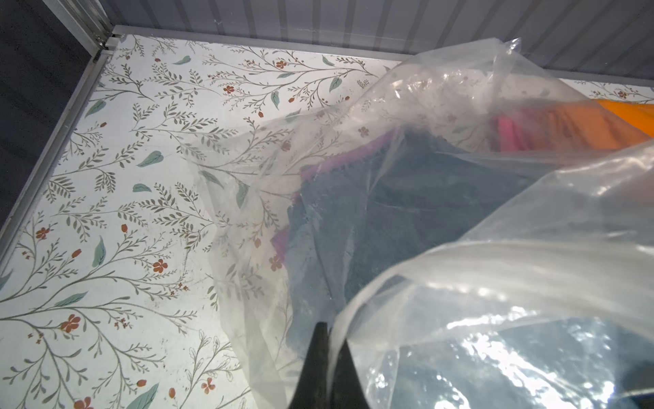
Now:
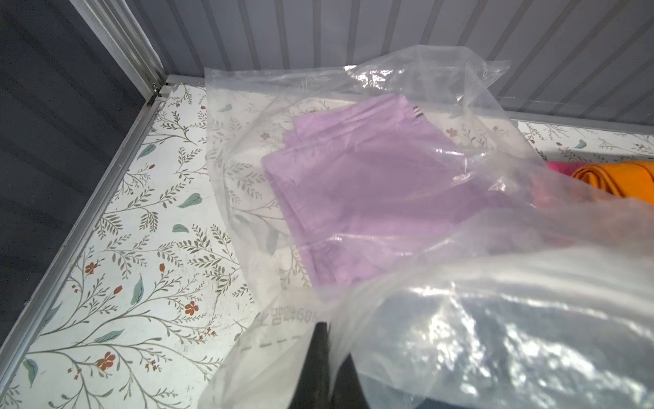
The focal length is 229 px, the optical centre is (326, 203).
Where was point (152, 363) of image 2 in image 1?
[122, 321]
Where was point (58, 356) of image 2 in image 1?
[15, 323]
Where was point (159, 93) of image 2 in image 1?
[106, 46]
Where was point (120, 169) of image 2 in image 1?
[67, 130]
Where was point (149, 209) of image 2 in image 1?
[104, 169]
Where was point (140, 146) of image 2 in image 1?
[87, 103]
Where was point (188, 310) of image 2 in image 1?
[156, 268]
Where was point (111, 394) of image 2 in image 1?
[80, 354]
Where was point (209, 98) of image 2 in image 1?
[164, 49]
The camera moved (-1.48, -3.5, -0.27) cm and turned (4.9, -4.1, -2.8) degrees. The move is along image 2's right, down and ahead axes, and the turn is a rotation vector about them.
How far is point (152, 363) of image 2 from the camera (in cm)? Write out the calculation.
Match in image 1: (122, 321)
Lens distortion: small, but non-square pixels can throw off triangulation
Depth: about 24.3 cm
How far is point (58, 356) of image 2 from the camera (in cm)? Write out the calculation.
Match in image 1: (15, 323)
Lens distortion: small, but non-square pixels can throw off triangulation
Depth: about 24.3 cm
